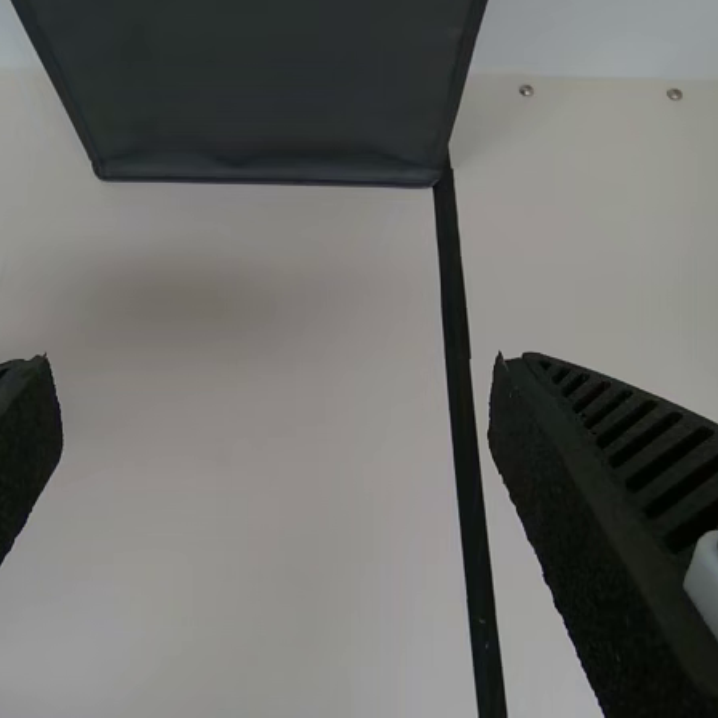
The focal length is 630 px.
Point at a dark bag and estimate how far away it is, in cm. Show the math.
Position in the image: (202, 64)
Opposite edges: (47, 67), (467, 67)
Size in pixels = 467 − 47 = 420 px
Actual size ≈ 29.3 cm
Distance = focal length × actual size ÷ size in pixels = 630 × 29.3 ÷ 420 = 44.0 cm
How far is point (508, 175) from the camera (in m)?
0.551
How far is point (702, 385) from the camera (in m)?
0.474
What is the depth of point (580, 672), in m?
0.389
